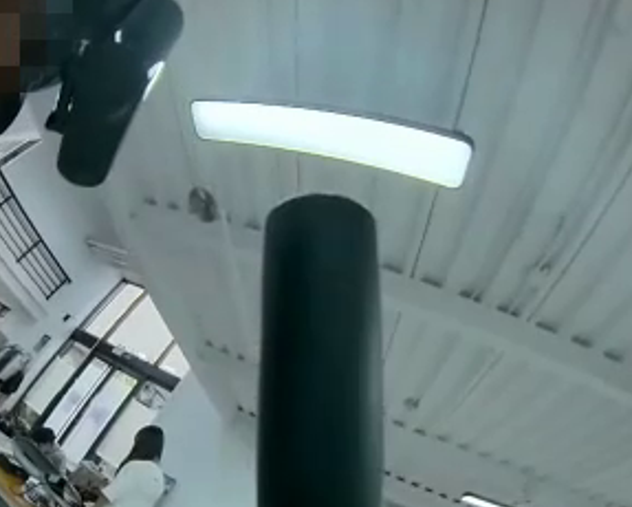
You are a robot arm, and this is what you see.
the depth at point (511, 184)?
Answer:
1.400 meters
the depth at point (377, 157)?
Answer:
1.277 meters
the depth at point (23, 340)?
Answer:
6.211 meters
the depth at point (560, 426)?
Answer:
1.989 meters
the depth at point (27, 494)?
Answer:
1.248 meters
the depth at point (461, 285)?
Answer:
1.810 meters
